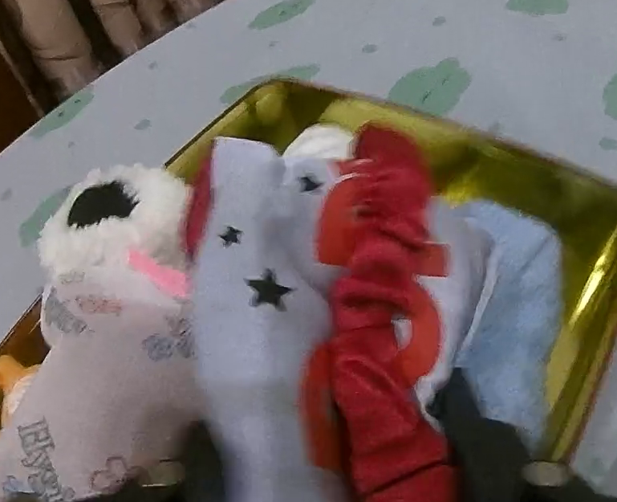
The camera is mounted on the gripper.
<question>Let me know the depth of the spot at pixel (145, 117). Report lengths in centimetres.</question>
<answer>Approximately 32.0 cm.</answer>
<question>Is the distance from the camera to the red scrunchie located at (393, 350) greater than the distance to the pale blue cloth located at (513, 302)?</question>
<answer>No</answer>
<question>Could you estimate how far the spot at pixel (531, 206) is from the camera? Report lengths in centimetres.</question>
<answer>The depth is 17.0 cm.</answer>
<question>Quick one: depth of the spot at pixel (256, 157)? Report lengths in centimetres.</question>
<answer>The spot at pixel (256, 157) sits about 10.7 cm away.</answer>
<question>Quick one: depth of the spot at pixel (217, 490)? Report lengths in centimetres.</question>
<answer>7.6 cm.</answer>
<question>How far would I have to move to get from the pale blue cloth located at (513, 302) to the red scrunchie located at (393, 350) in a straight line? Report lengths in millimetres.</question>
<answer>I'd say 68 mm.</answer>
